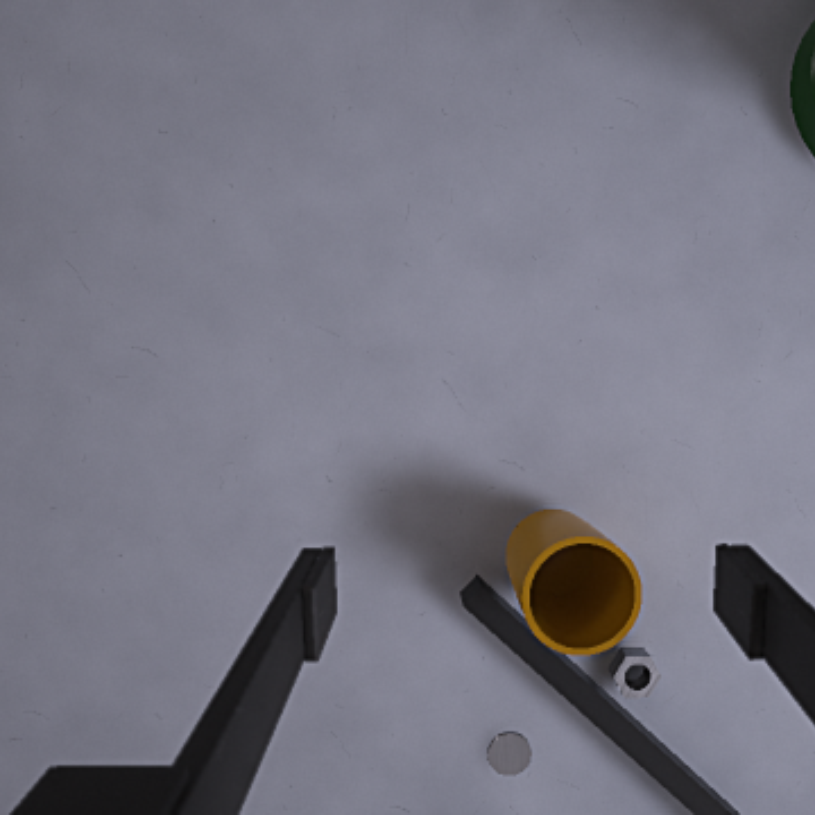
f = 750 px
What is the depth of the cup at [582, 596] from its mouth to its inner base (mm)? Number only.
56
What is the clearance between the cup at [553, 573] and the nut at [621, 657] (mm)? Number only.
33
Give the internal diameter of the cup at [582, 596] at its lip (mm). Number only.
41
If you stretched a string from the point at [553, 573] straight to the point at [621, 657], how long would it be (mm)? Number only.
49
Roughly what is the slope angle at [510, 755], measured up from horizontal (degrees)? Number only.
0
